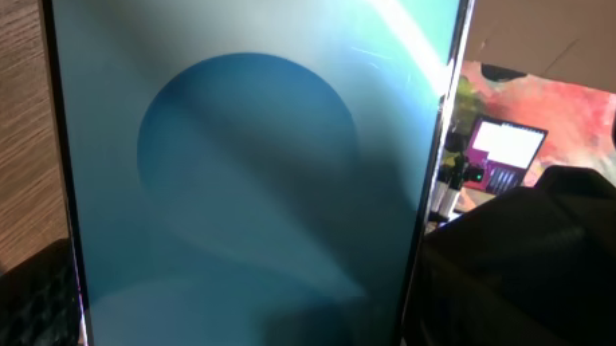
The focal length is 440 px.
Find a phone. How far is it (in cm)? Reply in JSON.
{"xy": [258, 2], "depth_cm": 6.8}
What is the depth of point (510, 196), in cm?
12.6
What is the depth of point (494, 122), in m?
2.114
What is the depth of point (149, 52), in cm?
7.1
